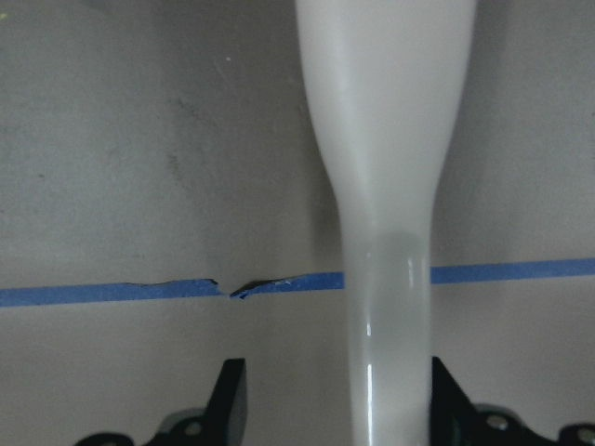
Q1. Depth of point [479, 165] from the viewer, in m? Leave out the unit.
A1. 0.168

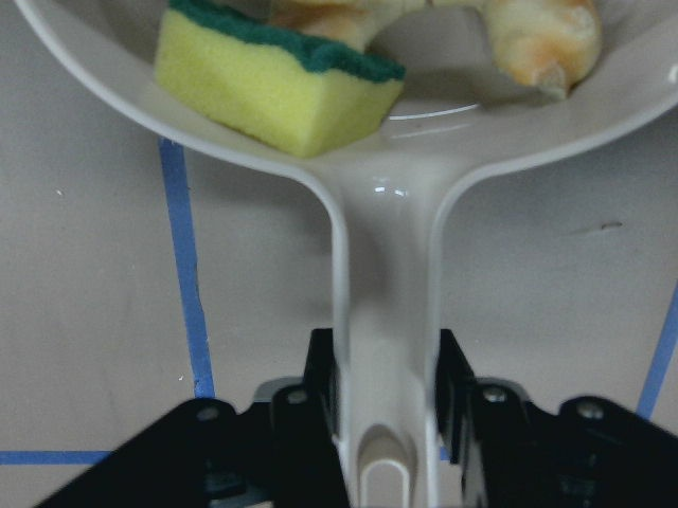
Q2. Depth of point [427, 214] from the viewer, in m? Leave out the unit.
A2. 0.148

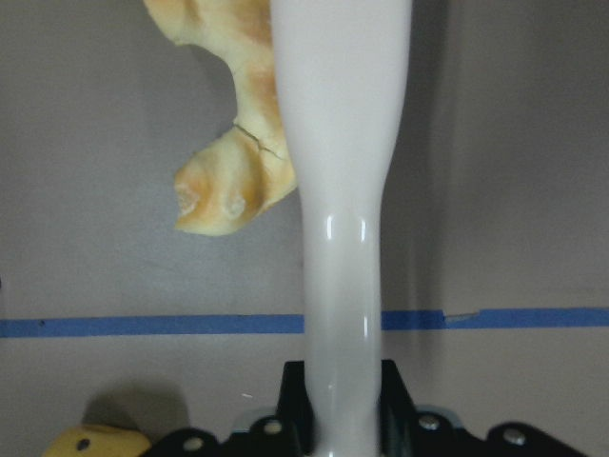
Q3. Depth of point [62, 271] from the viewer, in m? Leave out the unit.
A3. 0.205

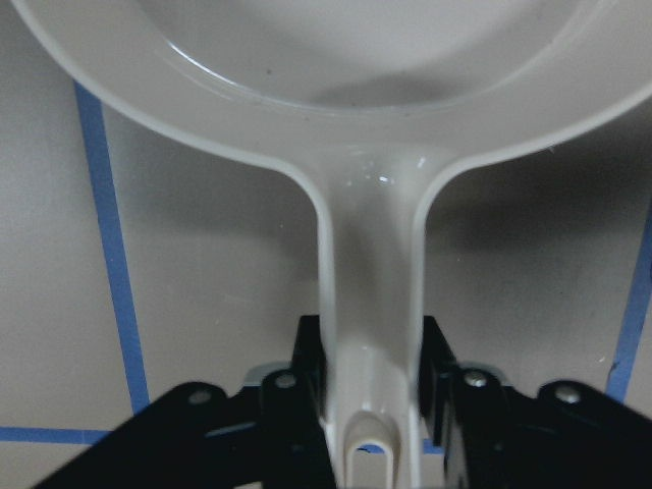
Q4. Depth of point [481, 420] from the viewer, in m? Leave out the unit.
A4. 0.096

